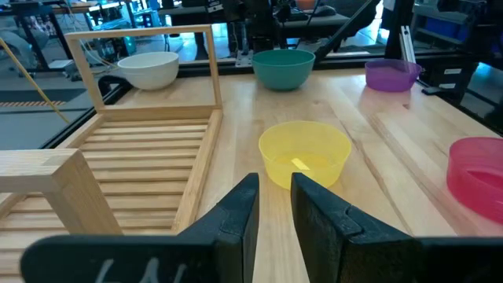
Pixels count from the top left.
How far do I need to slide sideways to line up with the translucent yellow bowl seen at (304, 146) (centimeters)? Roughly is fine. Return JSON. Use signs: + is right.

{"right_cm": 7}

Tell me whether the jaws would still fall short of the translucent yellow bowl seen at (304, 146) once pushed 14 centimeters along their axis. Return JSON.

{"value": true}

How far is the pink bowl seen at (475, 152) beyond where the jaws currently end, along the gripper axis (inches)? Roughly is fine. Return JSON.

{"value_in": 8}

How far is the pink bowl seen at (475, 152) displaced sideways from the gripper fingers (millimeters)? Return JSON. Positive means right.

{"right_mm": 270}

